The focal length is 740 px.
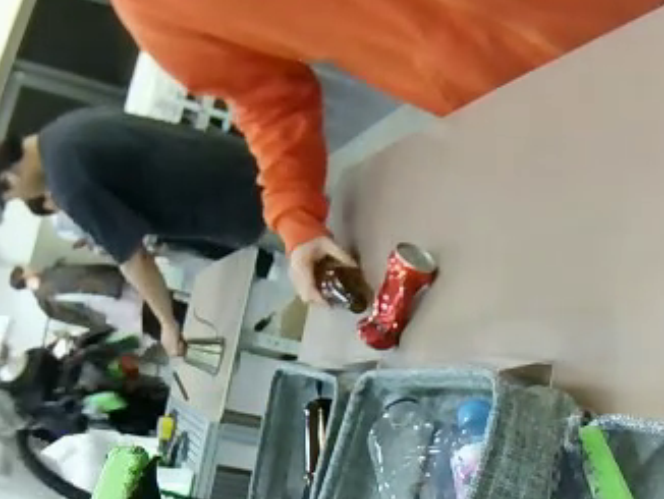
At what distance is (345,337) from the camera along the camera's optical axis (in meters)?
1.028

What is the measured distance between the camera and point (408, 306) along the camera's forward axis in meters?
0.847

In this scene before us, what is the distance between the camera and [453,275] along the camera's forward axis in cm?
78.3

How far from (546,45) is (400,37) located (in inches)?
6.67

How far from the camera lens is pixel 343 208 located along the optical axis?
1.179m

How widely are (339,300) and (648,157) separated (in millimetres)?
534

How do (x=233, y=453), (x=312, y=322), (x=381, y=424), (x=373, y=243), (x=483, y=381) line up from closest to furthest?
(x=483, y=381), (x=381, y=424), (x=373, y=243), (x=312, y=322), (x=233, y=453)

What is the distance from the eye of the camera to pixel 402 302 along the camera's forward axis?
0.837 m

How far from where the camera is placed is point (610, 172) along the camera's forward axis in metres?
0.574

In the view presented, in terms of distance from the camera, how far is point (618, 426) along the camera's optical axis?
37.6 centimetres

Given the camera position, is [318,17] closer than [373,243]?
Yes

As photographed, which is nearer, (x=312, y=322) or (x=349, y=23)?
(x=349, y=23)

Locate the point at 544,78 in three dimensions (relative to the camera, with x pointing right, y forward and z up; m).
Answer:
(0.211, 0.706, 0.171)

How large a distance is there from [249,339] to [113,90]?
3.672 m

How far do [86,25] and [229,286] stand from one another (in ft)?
12.742

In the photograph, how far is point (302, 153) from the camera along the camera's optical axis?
3.382ft

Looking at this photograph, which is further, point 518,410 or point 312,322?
point 312,322

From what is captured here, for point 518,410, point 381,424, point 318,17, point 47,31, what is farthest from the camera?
point 47,31

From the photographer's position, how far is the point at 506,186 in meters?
0.725

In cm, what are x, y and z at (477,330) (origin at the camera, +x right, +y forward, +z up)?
(14.1, 70.7, -7.8)

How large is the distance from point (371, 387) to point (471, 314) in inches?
4.85

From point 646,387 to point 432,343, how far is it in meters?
0.332

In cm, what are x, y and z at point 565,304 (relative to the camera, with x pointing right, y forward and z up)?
(19.1, 58.8, -4.4)
